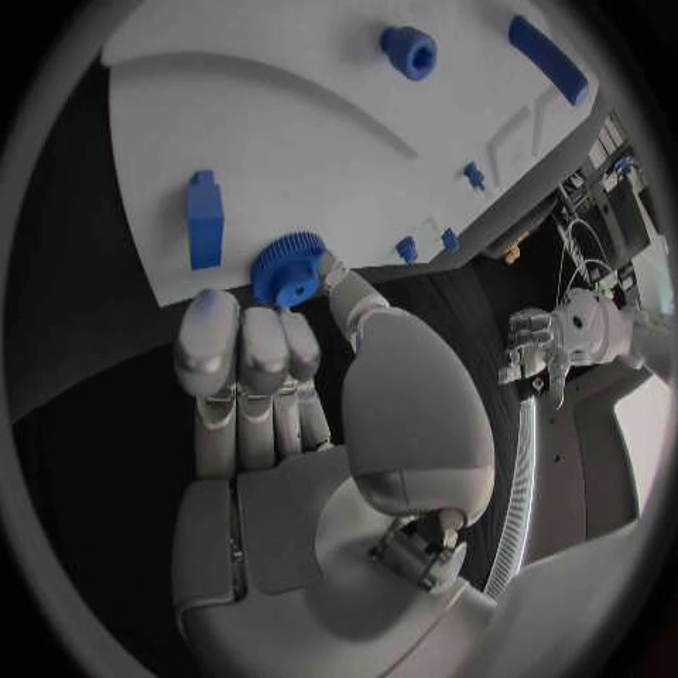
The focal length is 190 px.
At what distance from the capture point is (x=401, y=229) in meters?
0.173

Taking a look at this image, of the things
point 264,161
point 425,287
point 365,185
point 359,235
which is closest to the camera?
point 264,161

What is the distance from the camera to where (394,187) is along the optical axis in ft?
0.379

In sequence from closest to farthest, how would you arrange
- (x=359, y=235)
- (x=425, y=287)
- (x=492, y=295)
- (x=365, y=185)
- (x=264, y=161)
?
(x=264, y=161) → (x=365, y=185) → (x=359, y=235) → (x=425, y=287) → (x=492, y=295)

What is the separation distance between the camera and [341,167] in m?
0.086

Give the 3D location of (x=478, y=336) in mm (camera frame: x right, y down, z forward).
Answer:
(1370, -11, 1510)

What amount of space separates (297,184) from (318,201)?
1.9 centimetres

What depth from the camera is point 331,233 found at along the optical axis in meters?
0.133

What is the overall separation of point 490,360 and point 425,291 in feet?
3.668

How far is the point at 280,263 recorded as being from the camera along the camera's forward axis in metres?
0.115

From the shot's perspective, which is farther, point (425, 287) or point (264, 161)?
point (425, 287)

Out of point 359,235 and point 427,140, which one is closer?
point 427,140

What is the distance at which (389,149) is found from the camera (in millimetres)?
85

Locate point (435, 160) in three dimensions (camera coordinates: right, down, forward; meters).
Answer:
(0.072, -0.101, 0.102)

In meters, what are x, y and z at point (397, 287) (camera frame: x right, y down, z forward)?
(0.354, -0.226, 1.010)

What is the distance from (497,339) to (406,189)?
8.707 ft

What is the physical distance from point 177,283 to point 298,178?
0.285 feet

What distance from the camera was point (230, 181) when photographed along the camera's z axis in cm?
6.6

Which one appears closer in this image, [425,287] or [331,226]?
[331,226]

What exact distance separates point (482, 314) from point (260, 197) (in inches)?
94.95

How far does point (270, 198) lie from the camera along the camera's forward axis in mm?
84

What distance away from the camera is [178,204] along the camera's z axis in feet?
0.193

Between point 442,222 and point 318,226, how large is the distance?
0.174m
